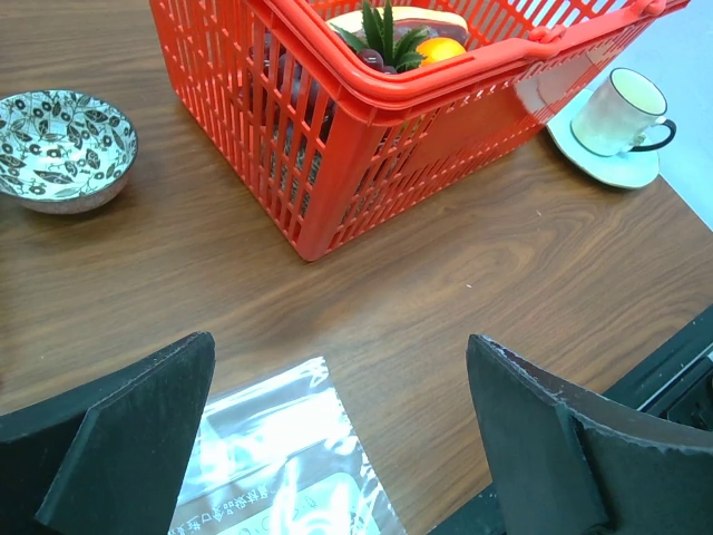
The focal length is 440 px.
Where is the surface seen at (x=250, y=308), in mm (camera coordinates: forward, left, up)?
(382, 100, -33)

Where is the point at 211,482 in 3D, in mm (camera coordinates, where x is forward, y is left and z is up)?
(312, 110, -153)

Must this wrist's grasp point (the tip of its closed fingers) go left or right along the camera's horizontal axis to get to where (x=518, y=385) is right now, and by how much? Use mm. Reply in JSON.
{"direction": "right", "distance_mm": 44}

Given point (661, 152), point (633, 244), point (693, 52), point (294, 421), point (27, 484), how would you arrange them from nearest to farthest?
point (27, 484) < point (294, 421) < point (633, 244) < point (693, 52) < point (661, 152)

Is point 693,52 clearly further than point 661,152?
No

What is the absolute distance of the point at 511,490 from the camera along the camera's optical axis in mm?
104

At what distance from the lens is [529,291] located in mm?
481

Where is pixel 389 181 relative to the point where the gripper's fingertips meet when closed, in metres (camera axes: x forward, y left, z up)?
(0.189, -0.028, 0.094)

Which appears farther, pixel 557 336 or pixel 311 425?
pixel 557 336

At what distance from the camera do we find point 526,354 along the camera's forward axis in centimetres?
44.0

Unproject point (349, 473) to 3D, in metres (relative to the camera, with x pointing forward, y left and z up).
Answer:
(0.340, 0.011, -0.159)

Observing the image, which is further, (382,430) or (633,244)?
(633,244)

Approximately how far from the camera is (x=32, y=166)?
371 millimetres

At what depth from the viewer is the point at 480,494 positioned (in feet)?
1.188

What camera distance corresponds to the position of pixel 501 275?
481 millimetres

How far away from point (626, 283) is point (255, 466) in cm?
47.5

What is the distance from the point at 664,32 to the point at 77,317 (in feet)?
2.781

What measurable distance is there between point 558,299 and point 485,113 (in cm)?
24.7

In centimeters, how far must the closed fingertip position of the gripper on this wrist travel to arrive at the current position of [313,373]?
23.3

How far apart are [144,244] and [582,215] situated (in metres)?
0.519

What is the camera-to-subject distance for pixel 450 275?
461 mm

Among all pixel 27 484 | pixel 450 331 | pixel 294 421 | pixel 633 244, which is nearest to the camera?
pixel 27 484

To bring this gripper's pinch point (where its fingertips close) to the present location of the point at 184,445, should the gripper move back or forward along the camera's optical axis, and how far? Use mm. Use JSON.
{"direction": "back", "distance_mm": 26}

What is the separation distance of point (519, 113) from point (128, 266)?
0.382 m

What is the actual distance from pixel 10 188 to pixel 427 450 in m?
0.399

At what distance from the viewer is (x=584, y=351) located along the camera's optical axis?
1.521 ft

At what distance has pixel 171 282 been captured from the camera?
0.373 meters
